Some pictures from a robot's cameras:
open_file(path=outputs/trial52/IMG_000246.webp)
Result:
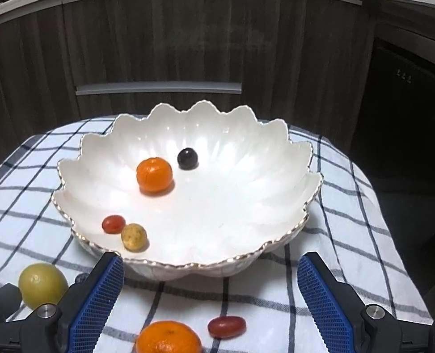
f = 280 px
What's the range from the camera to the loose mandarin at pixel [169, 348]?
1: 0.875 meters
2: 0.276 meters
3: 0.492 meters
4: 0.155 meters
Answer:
4
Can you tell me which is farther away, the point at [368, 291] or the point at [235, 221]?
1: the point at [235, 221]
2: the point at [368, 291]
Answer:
1
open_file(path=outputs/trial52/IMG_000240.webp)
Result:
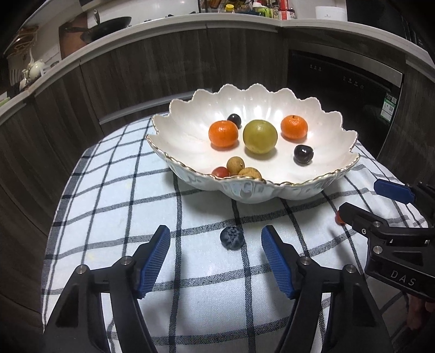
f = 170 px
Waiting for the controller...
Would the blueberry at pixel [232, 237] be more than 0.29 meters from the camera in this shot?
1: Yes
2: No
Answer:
2
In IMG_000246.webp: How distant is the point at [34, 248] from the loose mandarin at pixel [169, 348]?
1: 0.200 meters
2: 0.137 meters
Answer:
1
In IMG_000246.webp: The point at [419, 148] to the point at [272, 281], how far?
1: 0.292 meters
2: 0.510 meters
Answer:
2
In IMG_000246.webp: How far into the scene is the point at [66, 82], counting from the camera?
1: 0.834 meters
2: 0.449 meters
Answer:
1
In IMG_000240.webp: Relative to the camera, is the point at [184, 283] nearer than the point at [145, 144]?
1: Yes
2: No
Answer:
1
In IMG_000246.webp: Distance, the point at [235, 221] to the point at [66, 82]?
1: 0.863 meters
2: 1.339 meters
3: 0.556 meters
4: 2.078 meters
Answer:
1
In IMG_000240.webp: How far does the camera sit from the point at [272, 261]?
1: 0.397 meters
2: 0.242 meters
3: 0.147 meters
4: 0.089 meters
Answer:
4
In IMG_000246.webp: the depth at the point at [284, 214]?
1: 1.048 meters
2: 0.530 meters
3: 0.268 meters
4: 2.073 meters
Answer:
3
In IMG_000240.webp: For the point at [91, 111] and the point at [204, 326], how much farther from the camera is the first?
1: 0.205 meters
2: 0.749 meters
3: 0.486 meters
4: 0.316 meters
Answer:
3
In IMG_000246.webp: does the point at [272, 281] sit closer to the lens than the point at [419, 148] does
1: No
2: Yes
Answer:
2
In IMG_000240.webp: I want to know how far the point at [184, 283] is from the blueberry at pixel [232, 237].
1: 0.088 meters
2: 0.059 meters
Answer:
2
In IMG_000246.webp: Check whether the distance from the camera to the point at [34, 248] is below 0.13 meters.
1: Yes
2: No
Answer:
2
